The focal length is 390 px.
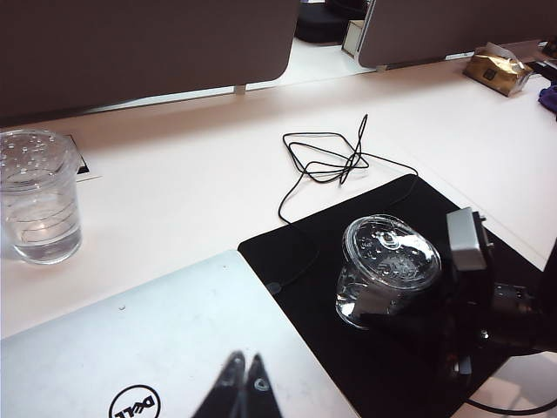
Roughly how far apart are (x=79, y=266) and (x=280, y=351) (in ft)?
0.79

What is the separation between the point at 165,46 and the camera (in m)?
0.62

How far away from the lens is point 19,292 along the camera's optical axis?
40.6 cm

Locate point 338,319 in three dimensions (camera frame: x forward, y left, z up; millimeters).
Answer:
(445, -60, -123)

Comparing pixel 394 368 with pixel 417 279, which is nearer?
pixel 417 279

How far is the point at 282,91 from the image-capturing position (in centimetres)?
82.5

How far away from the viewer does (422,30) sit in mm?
957

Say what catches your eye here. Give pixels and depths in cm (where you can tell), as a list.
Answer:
- loose black cable (326, 160)
- domed lid (392, 252): 38.7 cm

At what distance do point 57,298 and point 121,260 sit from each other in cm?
7.4

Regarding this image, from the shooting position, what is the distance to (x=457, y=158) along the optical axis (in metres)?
0.75

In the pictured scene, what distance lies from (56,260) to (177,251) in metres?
0.13

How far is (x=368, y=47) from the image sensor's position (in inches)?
35.42

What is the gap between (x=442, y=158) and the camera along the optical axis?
0.75 meters

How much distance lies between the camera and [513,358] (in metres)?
0.45

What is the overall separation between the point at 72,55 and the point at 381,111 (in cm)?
57.8

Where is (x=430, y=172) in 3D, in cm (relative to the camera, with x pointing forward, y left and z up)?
(70.2, -25.6, 6.6)

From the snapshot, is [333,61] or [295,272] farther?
[333,61]

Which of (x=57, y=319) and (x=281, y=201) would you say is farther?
(x=281, y=201)
